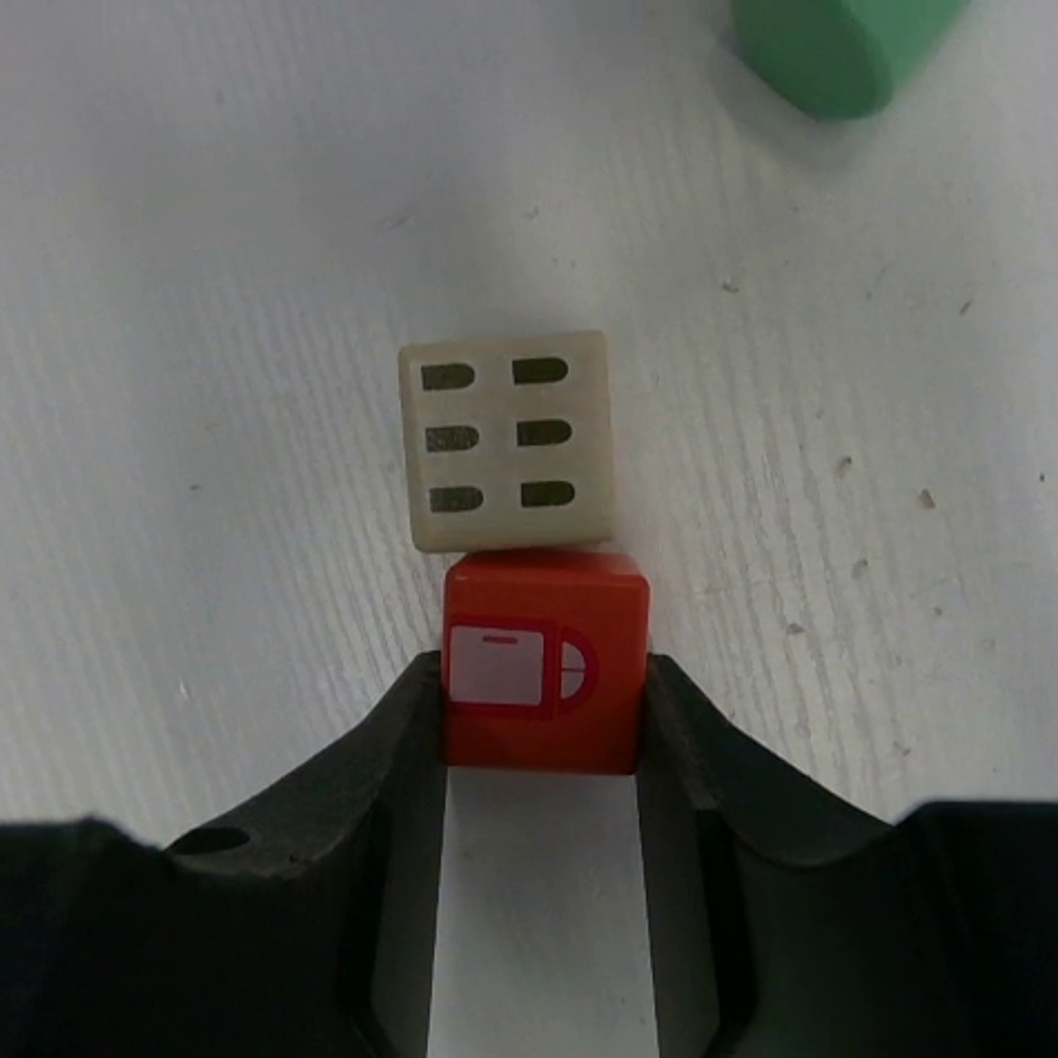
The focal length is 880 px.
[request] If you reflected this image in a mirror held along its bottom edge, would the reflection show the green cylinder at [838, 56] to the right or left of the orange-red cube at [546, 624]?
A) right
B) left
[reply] A)
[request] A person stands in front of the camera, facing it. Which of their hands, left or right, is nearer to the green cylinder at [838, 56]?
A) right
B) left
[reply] B)
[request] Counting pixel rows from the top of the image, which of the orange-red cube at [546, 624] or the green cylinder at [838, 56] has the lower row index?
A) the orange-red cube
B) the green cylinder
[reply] B)
